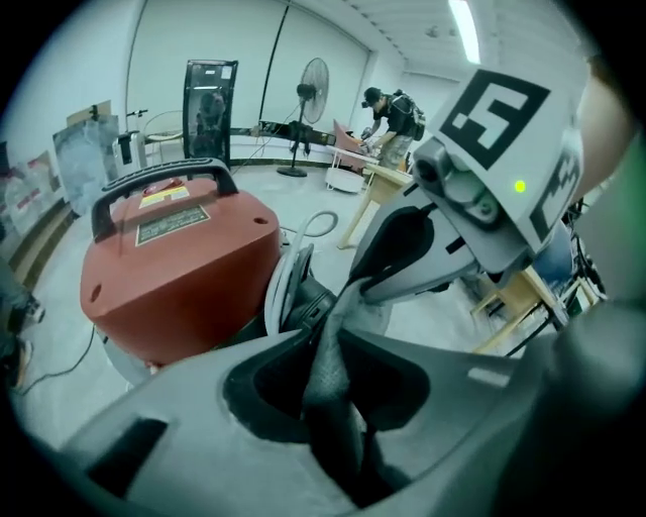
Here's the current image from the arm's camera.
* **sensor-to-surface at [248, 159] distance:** 1.8m
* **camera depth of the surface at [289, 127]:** 2.0m
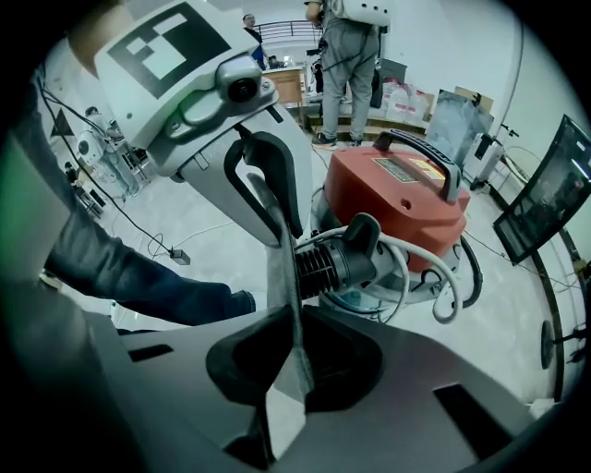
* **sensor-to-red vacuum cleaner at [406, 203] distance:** 0.1m
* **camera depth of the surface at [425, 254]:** 0.1m
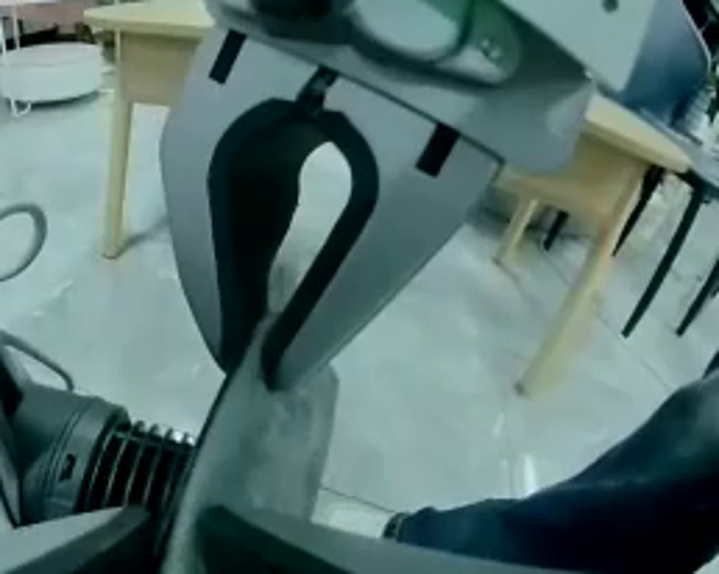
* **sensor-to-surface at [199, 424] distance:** 0.6m
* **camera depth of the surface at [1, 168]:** 0.9m
